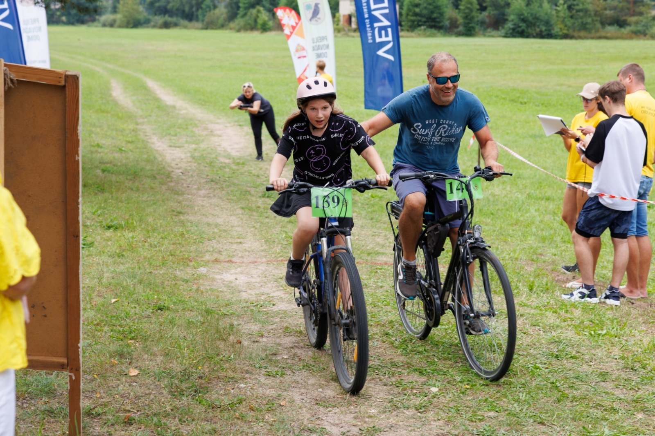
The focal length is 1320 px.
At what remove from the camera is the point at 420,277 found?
10.3 metres

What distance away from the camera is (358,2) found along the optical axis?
2248 cm

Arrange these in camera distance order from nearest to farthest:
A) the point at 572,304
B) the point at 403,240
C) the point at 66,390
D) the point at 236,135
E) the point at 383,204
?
the point at 66,390
the point at 403,240
the point at 572,304
the point at 383,204
the point at 236,135

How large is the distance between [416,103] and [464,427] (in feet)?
9.87

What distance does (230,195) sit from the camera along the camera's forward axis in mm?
22828

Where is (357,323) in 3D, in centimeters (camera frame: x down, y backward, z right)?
(66, -816, 19)

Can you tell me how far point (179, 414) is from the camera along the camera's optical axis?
7965 millimetres

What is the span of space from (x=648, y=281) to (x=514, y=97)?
147ft

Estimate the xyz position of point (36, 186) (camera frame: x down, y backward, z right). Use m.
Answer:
(-0.16, -6.82, -1.50)

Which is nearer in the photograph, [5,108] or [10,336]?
[10,336]

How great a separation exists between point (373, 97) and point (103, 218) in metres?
6.14

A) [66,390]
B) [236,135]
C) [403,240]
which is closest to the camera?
[66,390]

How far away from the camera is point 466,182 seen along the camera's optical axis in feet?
29.5

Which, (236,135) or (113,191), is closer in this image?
(113,191)

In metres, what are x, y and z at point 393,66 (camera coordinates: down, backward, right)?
(-2.56, -22.31, 1.12)

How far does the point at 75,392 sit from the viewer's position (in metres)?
7.11

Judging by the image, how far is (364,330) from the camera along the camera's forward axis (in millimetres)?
8086

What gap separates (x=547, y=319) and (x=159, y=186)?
1312 cm

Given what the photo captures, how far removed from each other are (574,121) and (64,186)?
934 centimetres

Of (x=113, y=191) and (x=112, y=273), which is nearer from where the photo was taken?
(x=112, y=273)

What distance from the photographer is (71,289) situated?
704 centimetres

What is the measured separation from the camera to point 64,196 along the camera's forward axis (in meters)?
6.90

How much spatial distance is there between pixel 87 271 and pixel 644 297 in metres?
5.68
